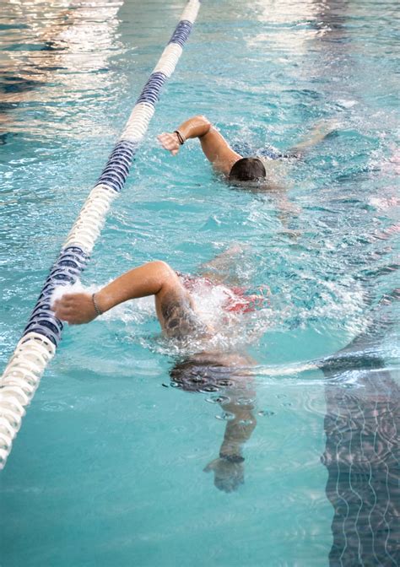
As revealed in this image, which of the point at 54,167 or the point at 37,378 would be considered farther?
the point at 54,167

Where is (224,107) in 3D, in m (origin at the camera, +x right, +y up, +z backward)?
(0.24, 1.66, -6.25)

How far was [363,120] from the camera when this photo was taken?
5.76 m

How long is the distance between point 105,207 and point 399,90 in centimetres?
401

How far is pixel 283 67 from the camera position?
305 inches

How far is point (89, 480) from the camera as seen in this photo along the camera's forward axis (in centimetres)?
203

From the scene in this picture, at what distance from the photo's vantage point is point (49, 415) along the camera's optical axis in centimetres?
235

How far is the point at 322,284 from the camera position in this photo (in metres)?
3.27

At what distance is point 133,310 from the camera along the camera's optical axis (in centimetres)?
304

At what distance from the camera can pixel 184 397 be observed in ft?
7.87

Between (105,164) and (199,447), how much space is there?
3063mm

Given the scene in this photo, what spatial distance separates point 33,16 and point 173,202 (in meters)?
8.17

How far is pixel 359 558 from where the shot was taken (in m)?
1.68

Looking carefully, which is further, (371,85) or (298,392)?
(371,85)

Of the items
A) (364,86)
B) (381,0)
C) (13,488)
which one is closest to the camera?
(13,488)

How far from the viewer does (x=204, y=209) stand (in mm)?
4242

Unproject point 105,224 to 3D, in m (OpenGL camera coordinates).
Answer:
(-0.57, 0.35, -3.95)

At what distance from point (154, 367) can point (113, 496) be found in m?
0.72

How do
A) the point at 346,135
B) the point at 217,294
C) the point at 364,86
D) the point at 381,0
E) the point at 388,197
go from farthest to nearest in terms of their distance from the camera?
the point at 381,0
the point at 364,86
the point at 346,135
the point at 388,197
the point at 217,294

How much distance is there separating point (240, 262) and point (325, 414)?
1.41m

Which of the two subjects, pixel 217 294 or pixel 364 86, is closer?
pixel 217 294

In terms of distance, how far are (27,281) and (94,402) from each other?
118cm

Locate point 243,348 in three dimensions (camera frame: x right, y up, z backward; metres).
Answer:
(0.18, -0.27, -2.73)
